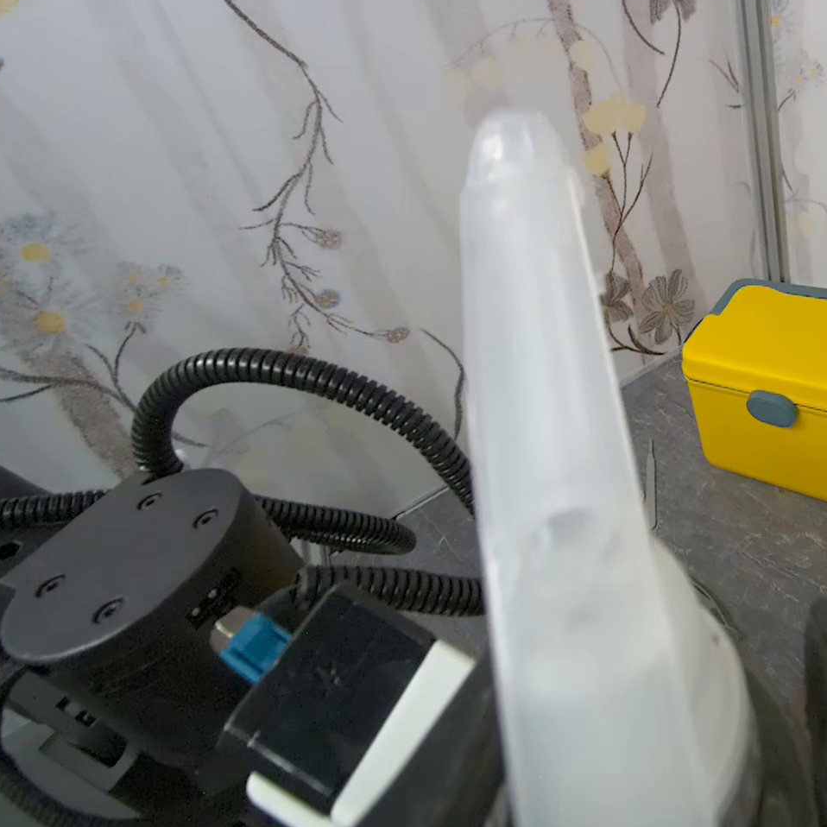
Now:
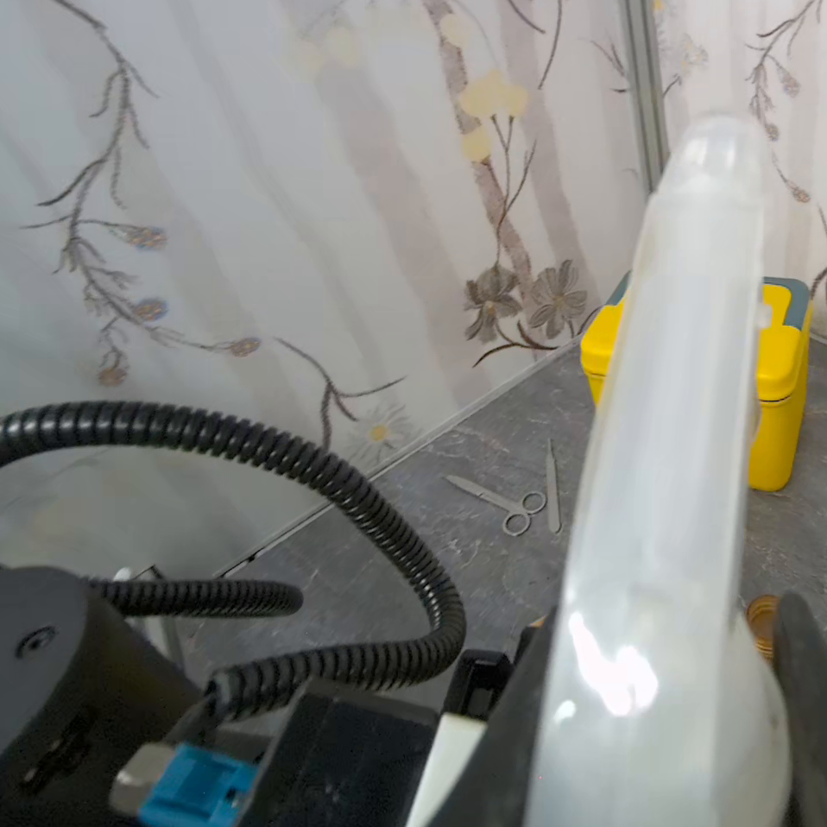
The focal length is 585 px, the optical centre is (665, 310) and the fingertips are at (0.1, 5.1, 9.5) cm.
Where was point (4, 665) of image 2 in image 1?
[185, 531]
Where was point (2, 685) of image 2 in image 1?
[182, 544]
